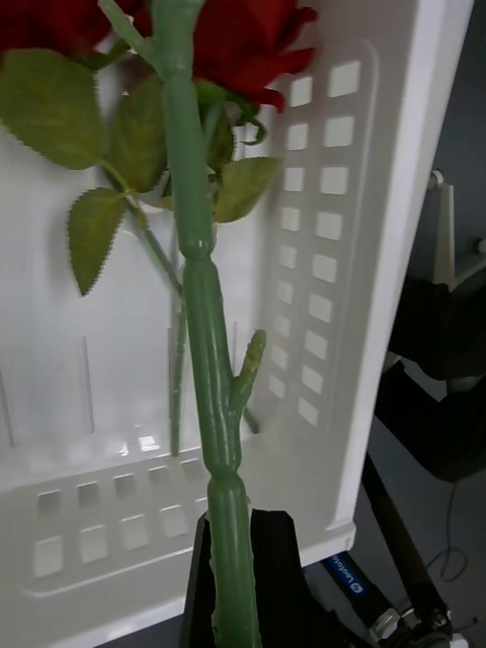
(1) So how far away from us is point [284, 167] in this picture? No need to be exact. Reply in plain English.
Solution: 26 centimeters, roughly.
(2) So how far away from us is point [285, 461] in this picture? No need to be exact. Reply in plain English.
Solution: 30 centimeters, roughly.
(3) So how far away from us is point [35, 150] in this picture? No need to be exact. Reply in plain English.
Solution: 19 centimeters, roughly.
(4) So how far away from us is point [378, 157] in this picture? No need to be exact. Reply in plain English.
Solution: 20 centimeters, roughly.
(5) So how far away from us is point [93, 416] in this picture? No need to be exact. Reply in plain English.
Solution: 28 centimeters, roughly.
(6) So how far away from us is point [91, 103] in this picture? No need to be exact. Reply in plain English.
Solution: 19 centimeters, roughly.
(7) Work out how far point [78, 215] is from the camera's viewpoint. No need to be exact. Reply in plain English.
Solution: It's roughly 20 centimeters from the lens.
